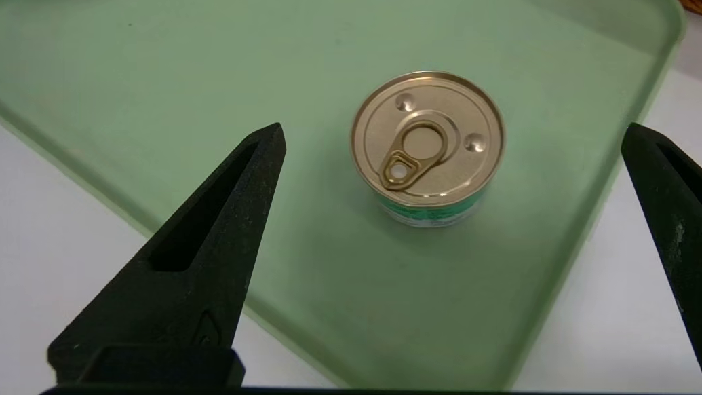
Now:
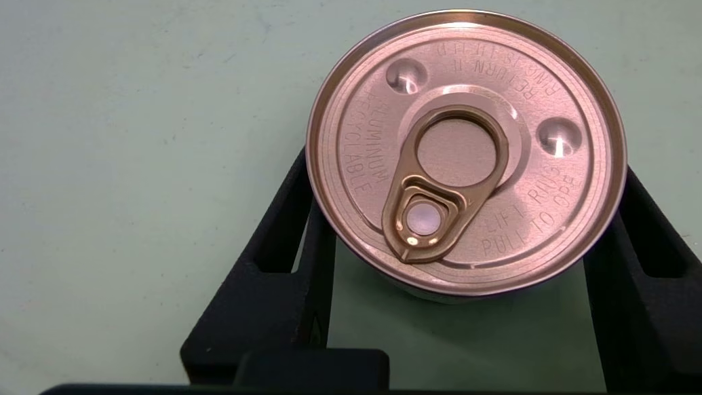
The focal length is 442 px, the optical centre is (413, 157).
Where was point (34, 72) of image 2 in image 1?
[188, 49]
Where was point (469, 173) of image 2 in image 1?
[425, 153]
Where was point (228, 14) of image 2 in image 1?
[313, 36]
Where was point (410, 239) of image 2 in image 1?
[390, 179]
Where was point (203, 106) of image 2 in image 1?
[289, 91]
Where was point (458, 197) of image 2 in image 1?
[417, 163]
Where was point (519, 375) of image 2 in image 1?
[435, 268]
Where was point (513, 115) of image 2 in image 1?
[455, 129]
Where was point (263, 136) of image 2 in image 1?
[322, 116]
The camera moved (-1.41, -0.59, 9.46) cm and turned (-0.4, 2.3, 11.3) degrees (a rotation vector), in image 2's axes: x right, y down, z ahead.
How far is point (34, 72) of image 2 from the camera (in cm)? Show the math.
Match in image 1: (188, 49)
Lens distortion: small
Without the rotation = (188, 49) rotated by (0.4, -2.3, -11.3) degrees = (147, 92)
Shift in x = 147 - 34 = 113 px
Pixels from centre = 147 - 413 = -266 px
Depth = (focal length * move right - pixels from centre * move ahead) / shift = (442 * (-1.41) - (-266) * 9.46) / 113 = (-623.22 - (-2516.36)) / 113 = 1893.14 / 113 = 16.8 cm
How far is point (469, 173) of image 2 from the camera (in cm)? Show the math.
Match in image 1: (425, 153)
Lens distortion: small
Without the rotation = (425, 153) rotated by (0.4, -2.3, -11.3) degrees = (406, 149)
Shift in x = 406 - 469 = -63 px
Pixels from centre = 406 - 413 = -7 px
Depth = (focal length * move right - pixels from centre * move ahead) / shift = (442 * (-1.41) - (-7) * 9.46) / (-63) = (-623.22 - (-66.22)) / (-63) = -557 / (-63) = 8.8 cm
